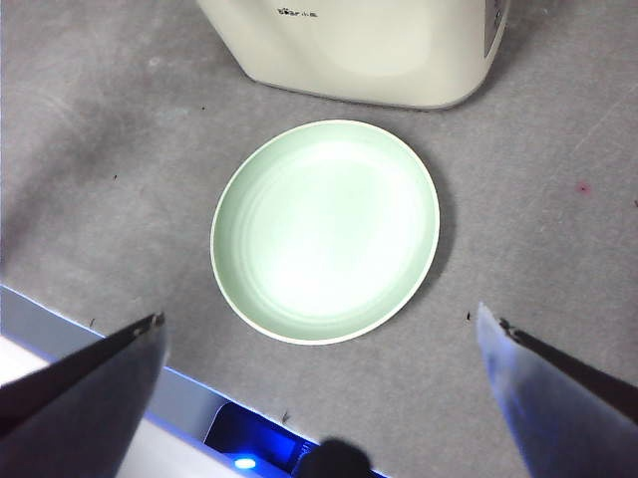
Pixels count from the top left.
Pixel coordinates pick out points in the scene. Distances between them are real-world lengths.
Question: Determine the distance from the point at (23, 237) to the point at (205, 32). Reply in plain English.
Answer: Just about 30.8 centimetres.

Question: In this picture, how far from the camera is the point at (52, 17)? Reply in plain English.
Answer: Roughly 61.9 centimetres from the viewpoint.

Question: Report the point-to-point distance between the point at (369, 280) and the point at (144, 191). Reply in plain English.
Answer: roughly 26.1 centimetres

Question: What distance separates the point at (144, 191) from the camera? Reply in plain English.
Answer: 47.0 centimetres, roughly.

